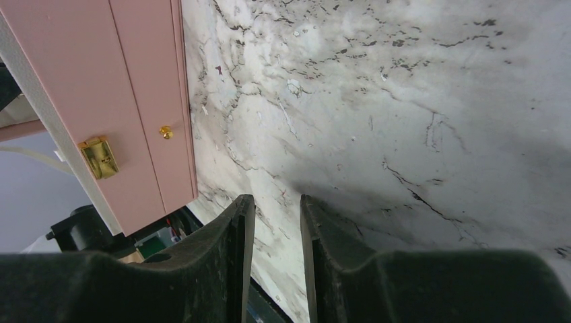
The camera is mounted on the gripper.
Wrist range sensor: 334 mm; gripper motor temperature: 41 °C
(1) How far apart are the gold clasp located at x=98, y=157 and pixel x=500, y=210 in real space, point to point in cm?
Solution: My estimate is 21.6 centimeters.
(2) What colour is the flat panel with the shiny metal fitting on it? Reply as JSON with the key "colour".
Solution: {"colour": "pink"}
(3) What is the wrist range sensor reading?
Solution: The wrist range sensor reads 334 mm.
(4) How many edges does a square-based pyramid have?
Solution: Eight edges
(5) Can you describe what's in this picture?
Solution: A dark two-fingered gripper is over a white marble-patterned surface with dark veins, with a pink object with gold-coloured fittings at the upper left and some dark clutter beyond the edge.
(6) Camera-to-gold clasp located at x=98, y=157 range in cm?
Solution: Somewhere near 19.2 centimeters.
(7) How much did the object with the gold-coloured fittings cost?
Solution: I can't tell its price from a photo.
